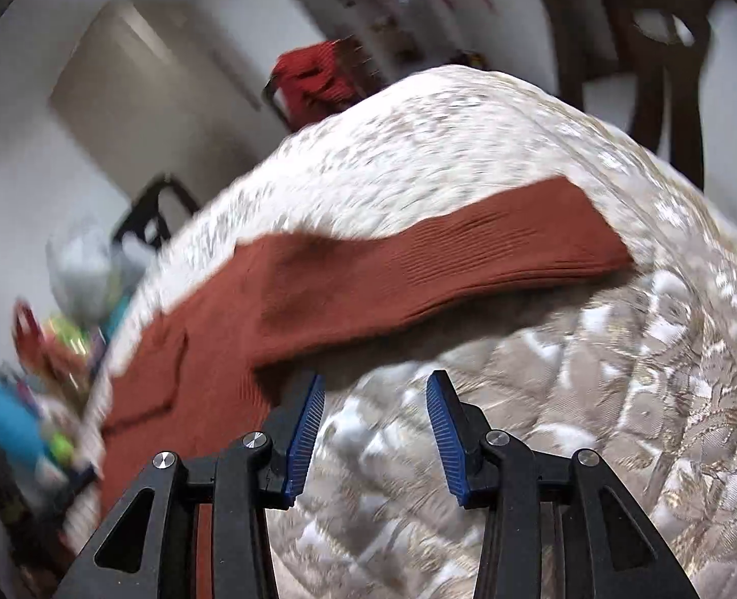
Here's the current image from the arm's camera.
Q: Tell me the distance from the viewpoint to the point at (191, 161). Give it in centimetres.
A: It's 102.8 centimetres away.
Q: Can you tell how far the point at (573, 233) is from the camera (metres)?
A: It's about 0.126 metres away.
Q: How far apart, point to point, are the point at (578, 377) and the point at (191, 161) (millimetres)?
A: roughly 1354 millimetres
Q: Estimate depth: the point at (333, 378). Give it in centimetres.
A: Roughly 16.4 centimetres from the viewpoint.
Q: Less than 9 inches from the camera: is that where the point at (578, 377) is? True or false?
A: true
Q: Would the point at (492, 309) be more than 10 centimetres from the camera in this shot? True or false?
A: true
